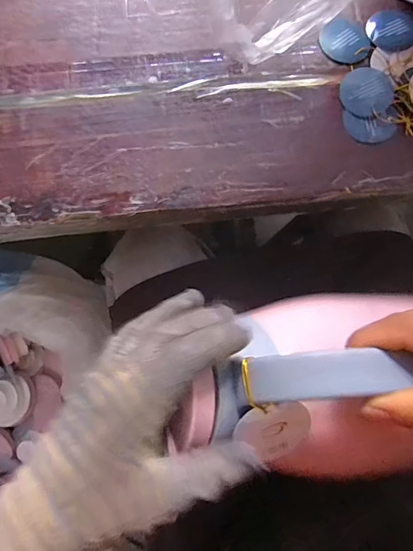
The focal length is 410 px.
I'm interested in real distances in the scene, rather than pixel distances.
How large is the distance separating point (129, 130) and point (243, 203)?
13.2cm

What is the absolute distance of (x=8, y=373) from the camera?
690 mm

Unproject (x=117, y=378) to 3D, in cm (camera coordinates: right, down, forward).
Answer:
(-4.8, 5.5, 22.5)

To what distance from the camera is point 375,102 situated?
0.39 meters

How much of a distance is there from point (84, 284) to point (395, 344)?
52.0 cm

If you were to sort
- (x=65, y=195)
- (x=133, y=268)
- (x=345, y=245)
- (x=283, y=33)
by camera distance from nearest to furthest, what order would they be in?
(x=283, y=33)
(x=65, y=195)
(x=133, y=268)
(x=345, y=245)

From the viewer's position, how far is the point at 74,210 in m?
0.37

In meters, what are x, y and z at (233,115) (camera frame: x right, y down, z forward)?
(0.027, -0.160, 0.391)

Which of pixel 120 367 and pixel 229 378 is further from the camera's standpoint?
pixel 229 378

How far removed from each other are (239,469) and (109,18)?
0.42 metres

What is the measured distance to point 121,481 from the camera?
206 mm

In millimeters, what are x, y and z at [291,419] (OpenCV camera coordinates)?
(51, 85, 256)

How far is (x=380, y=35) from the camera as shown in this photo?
1.327 ft

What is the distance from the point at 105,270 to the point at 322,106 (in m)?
0.33

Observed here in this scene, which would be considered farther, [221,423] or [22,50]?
[22,50]

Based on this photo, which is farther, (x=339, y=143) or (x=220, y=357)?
(x=339, y=143)

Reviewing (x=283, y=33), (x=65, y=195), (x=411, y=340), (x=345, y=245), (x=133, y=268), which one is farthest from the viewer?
(x=345, y=245)

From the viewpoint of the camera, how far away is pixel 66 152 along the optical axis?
0.38 metres

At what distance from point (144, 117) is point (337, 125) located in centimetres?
19.5

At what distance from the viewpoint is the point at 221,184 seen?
0.38 meters

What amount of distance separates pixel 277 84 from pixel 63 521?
1.287 feet

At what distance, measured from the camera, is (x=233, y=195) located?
0.38 metres

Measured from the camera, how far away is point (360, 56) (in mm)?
397
